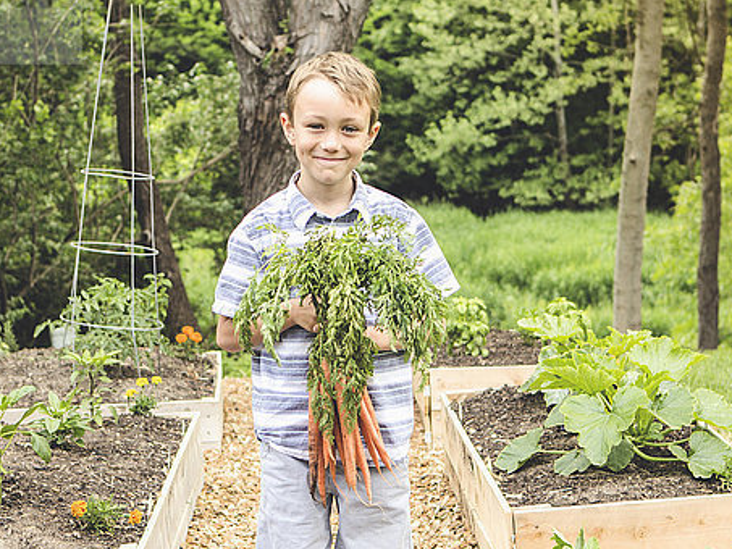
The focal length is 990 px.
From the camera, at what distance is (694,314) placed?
15.5m

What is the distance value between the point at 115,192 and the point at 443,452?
248 inches

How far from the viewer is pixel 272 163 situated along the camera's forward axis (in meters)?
6.10

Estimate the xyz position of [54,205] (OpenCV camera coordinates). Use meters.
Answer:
(-3.10, -0.68, 9.71)

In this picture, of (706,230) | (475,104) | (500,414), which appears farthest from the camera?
(475,104)

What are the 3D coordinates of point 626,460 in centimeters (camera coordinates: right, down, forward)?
(95, 68, 367)

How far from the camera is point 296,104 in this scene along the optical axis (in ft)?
8.18

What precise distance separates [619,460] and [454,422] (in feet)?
3.37

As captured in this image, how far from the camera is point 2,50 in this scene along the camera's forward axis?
336 inches

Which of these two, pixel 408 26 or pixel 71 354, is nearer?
pixel 71 354

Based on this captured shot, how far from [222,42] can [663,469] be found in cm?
1473

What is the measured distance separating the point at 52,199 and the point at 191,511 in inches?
238

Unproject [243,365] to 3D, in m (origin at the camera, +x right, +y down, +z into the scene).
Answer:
(-1.09, 0.81, 8.71)

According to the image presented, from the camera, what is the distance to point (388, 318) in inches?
92.2

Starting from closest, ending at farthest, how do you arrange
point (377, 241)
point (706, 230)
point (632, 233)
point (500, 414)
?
point (377, 241) < point (500, 414) < point (632, 233) < point (706, 230)

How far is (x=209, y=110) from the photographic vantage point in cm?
1069

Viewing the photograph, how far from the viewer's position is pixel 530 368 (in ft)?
18.3

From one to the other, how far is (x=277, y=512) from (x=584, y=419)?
1.49 meters

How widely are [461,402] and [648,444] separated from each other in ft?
4.12

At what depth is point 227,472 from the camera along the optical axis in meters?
5.11

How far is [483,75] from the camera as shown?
63.7ft

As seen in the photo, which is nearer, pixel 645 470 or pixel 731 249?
pixel 645 470

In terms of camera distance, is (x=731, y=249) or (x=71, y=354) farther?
(x=731, y=249)
